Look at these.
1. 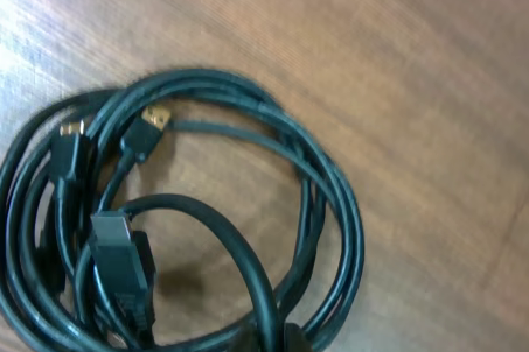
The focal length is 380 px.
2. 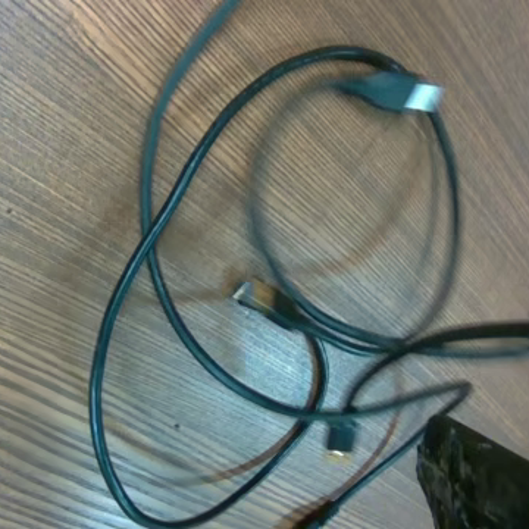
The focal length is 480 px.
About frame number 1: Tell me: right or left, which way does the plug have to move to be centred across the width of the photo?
right

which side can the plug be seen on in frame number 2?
right

